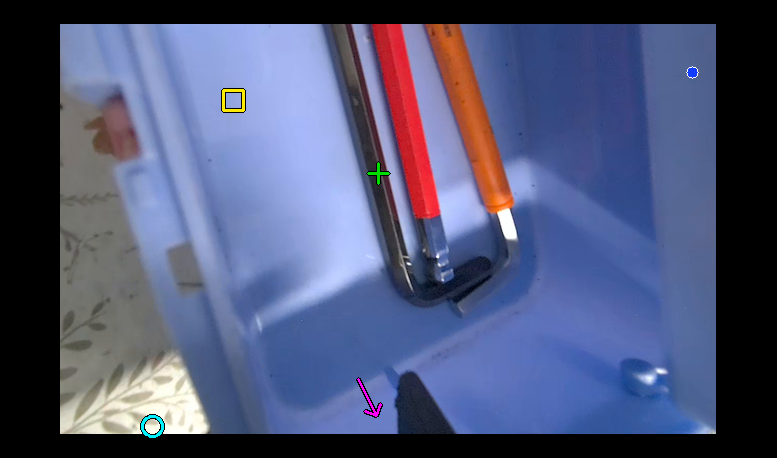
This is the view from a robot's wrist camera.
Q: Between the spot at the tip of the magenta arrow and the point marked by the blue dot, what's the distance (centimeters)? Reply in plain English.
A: The Euclidean distance from the spot at the tip of the magenta arrow to the point marked by the blue dot measures 12.6 centimeters.
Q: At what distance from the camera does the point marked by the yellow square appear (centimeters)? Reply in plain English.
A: The camera depth at the point marked by the yellow square is 10.1 centimeters.
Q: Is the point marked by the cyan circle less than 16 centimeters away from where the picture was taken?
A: yes
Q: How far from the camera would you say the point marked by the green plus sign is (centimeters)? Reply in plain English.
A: From the lens, the point marked by the green plus sign is about 12.3 centimeters away.
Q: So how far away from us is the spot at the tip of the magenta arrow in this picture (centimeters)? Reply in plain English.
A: The spot at the tip of the magenta arrow sits 13.0 centimeters from the camera.
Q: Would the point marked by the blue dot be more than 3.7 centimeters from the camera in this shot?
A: yes
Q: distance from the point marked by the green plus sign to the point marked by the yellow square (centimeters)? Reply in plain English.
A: The Euclidean distance from the point marked by the green plus sign to the point marked by the yellow square measures 5.4 centimeters.
